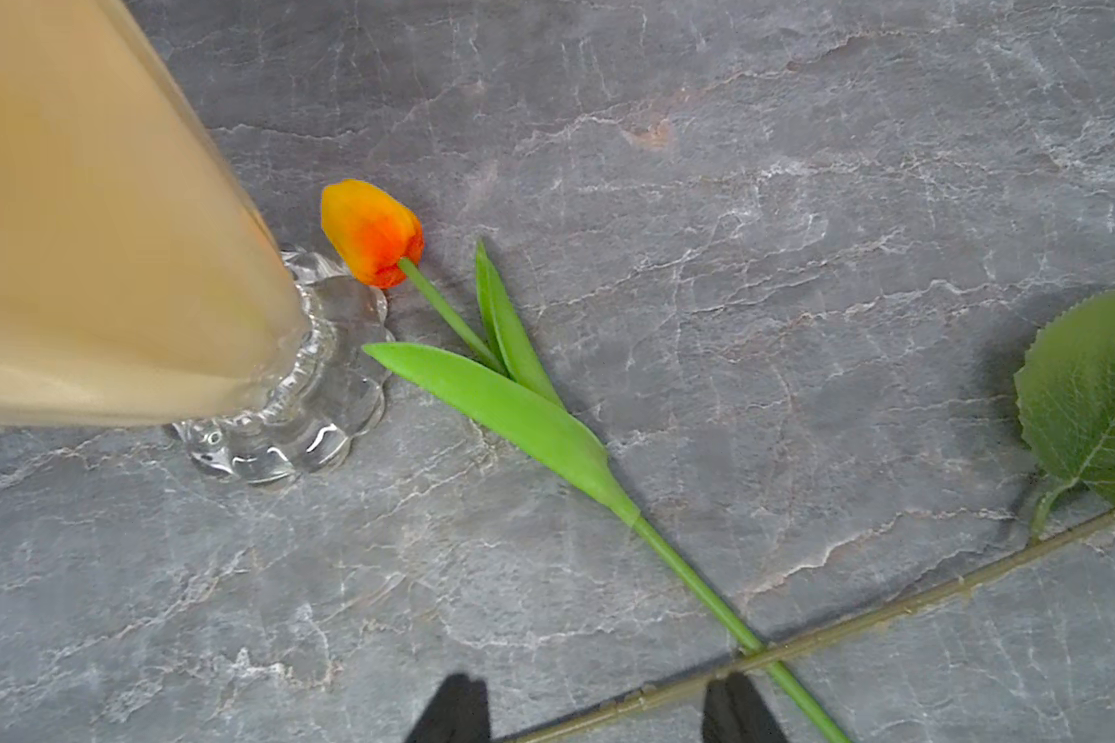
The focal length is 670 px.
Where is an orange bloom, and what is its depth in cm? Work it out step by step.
Position in the image: (374, 232)
Edges: (322, 199), (403, 258)
Span in the image = √((403 - 322)² + (258 - 199)²) = 100 px
Real span ≈ 3.9 cm
Distance = focal length · real span / span in the image = 670 · 3.9 / 100 = 26.1 cm
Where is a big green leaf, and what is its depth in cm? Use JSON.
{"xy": [1114, 398], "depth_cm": 24.2}
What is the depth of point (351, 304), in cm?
26.9
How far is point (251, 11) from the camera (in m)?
0.319
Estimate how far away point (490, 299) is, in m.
0.261
